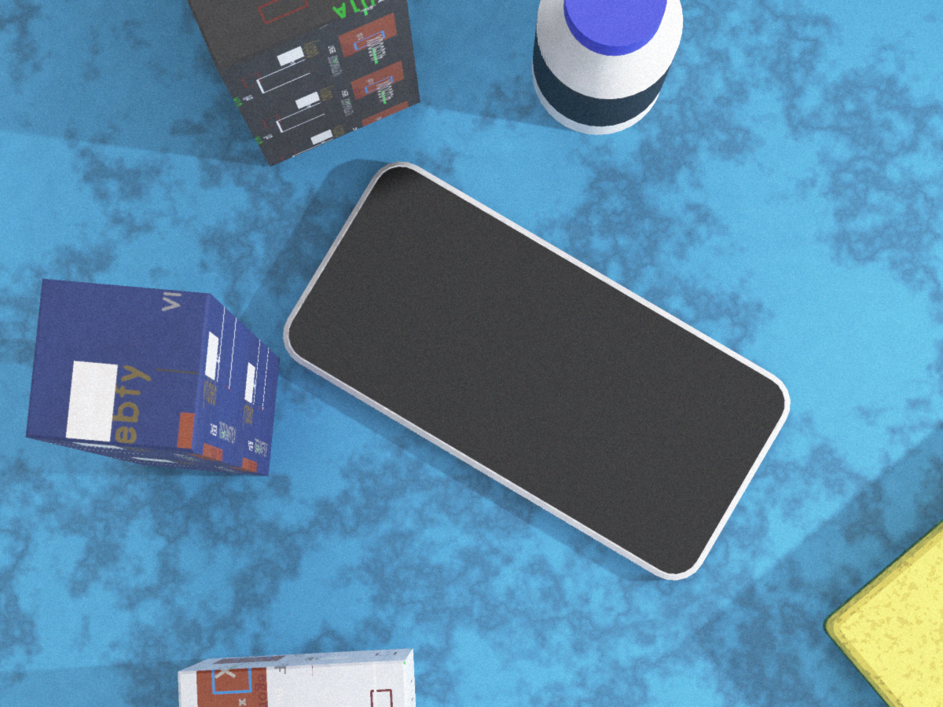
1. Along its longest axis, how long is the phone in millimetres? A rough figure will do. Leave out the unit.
158
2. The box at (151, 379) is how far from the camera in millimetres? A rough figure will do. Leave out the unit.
543
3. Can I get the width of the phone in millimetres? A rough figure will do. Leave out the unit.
76
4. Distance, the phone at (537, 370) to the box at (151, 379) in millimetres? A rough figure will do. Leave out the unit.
211
